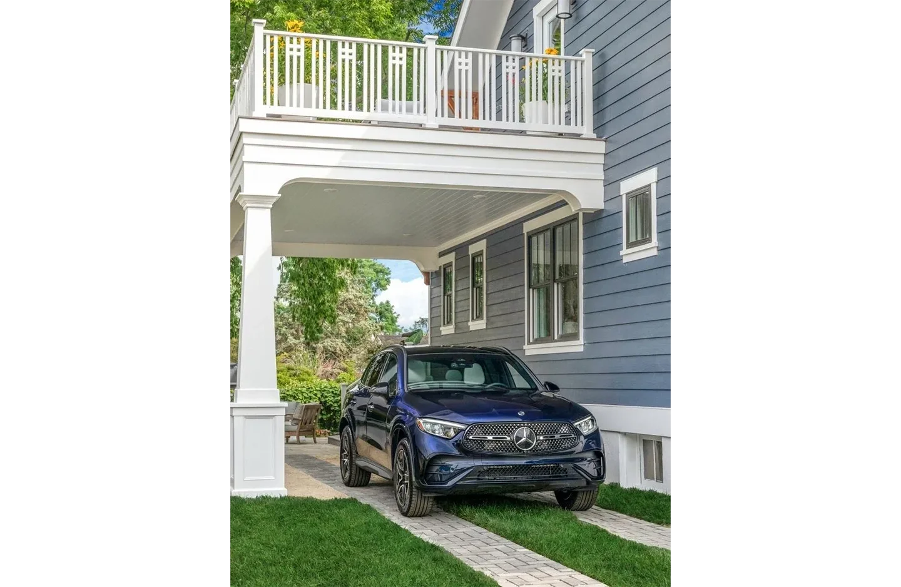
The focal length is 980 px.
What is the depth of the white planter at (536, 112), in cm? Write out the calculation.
Endpoints: (522, 112), (550, 112)
True size ≈ 33.1 cm
Size in the image = 550 - 522 = 28 px
Distance = focal length · true size / size in the image = 980 · 33.1 / 28 = 1158.5 cm
